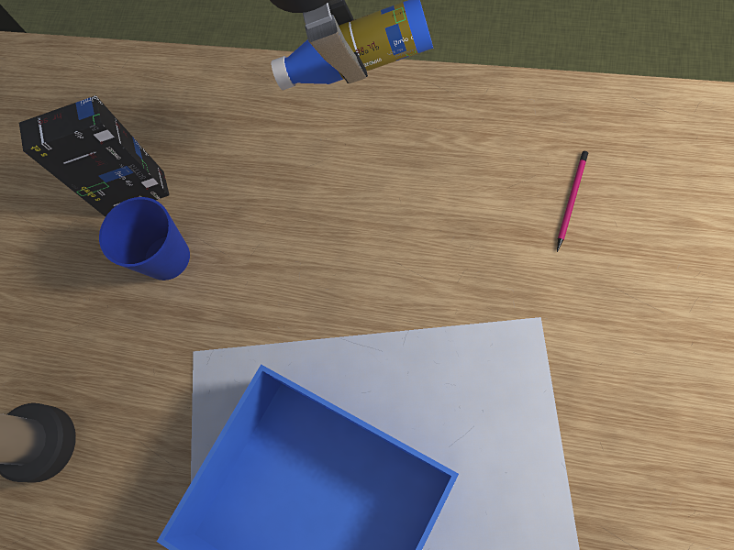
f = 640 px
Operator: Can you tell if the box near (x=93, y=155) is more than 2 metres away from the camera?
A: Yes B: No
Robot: B
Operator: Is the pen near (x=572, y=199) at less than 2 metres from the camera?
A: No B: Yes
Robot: B
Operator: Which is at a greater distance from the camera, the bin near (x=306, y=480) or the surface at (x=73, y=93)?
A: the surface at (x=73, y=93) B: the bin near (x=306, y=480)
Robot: A
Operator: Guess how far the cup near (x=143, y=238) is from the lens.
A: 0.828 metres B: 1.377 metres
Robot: A
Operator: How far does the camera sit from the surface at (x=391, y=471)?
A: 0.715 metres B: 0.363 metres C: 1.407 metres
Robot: A
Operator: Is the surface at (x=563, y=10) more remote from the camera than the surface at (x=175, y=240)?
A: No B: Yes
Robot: B
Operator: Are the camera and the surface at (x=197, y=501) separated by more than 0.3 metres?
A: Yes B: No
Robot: A
